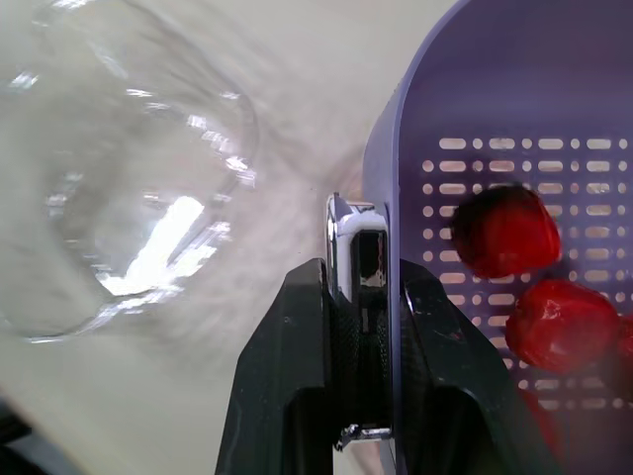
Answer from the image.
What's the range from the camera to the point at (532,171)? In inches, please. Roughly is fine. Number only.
5
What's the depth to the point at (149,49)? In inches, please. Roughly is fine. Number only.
11
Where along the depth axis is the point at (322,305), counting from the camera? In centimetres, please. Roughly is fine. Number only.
7
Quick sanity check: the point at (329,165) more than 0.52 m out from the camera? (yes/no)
no
